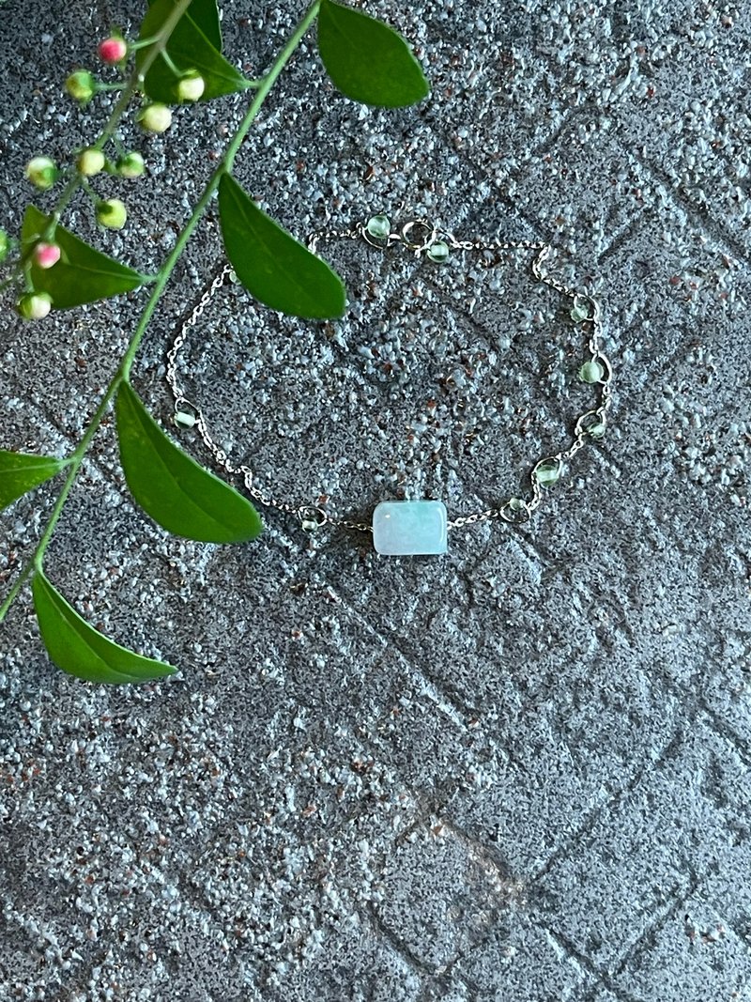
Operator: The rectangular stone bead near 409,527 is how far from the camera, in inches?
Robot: 10.2
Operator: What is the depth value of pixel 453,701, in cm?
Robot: 26.3
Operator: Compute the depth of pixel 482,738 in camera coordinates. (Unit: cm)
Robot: 26.2
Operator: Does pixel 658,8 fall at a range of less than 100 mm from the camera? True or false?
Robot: false
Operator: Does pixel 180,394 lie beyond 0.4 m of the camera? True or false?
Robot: false
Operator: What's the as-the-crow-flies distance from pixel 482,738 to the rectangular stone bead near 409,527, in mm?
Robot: 40
